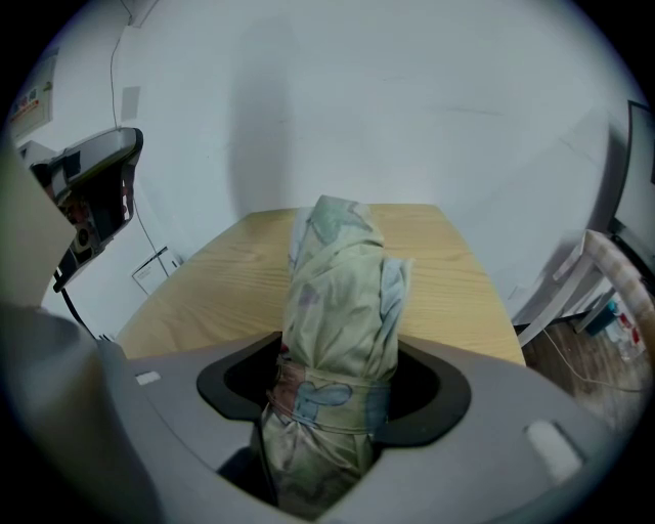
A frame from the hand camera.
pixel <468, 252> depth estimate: 8 in
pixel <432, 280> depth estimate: 7 in
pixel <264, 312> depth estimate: 7 in
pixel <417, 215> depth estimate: 12 in
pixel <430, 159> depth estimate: 11 in
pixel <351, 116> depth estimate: 11 in
